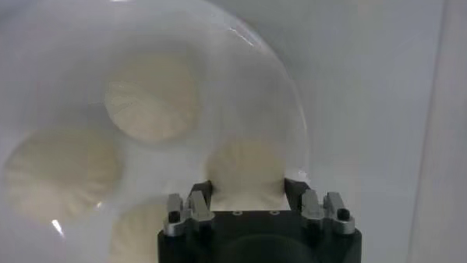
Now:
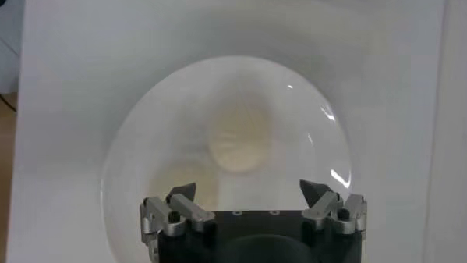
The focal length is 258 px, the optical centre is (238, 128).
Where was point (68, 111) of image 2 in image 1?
out of view
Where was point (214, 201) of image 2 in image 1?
[116, 175]
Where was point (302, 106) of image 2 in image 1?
[244, 63]
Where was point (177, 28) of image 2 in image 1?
out of view
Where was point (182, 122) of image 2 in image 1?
[74, 66]
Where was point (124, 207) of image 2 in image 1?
out of view
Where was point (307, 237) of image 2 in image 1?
on the gripper
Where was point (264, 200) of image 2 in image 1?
[187, 179]
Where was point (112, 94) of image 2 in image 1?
out of view
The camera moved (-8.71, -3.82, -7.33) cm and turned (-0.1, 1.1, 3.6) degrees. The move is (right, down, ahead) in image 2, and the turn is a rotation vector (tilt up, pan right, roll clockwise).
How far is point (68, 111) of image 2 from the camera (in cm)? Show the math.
In image 1: out of view, so can't triangulate
Estimated depth ≈ 26.6 cm
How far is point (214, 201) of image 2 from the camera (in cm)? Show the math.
In image 1: (116, 175)
Lens distortion: small
Corrected for the turn = (116, 175) rotated by (0.1, -1.1, -3.6) degrees = (113, 183)
Parallax in x = 113 − 214 = -101 px
Pixels from centre = 113 − 238 = -125 px
Depth = (focal length × move right − pixels from centre × move ahead) / parallax = (258 × (-8.71) − (-125) × (-7.33)) / (-101) = (-2247.18 − 916.25) / (-101) = -3163.43 / (-101) = 31.3 cm
